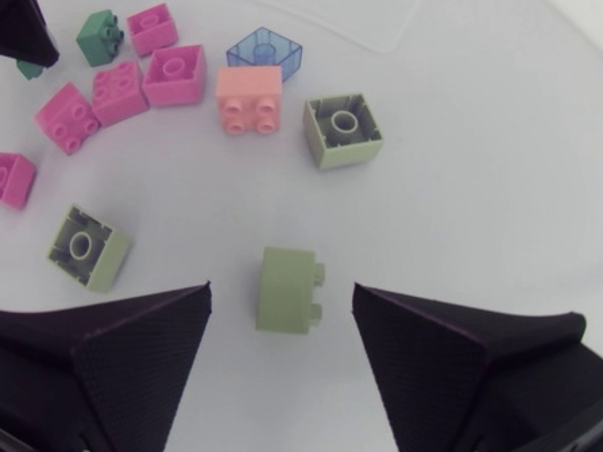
Input: lime brick visible? (yes/no)
Output: yes
